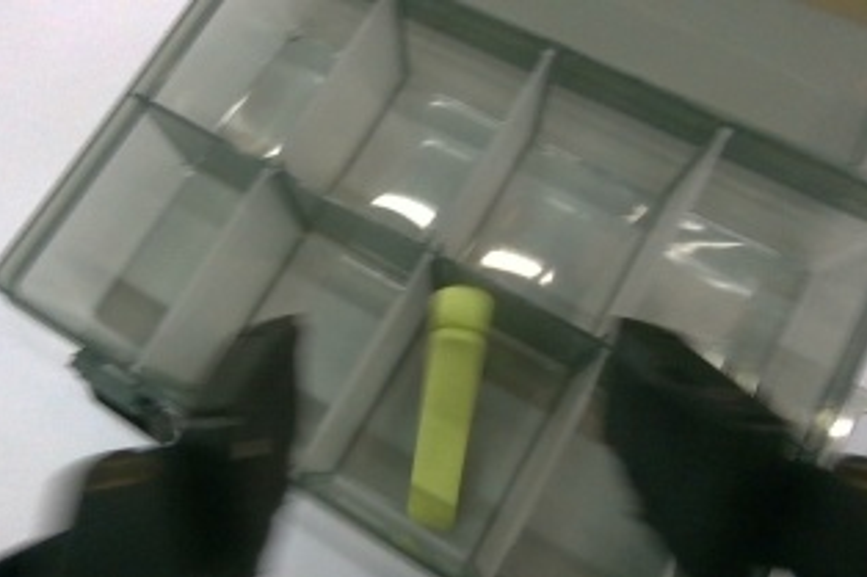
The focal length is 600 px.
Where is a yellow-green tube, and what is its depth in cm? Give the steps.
Pixel: (445, 415)
Edges: (421, 403), (473, 410)
Apparent size = √((473 - 421)² + (410 - 403)²) = 52 px
Physical size ≈ 1.4 cm
Distance = focal length × physical size / apparent size = 600 × 1.4 / 52 = 16.2 cm
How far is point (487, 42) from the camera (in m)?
0.17
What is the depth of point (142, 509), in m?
0.06
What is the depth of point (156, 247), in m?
0.20
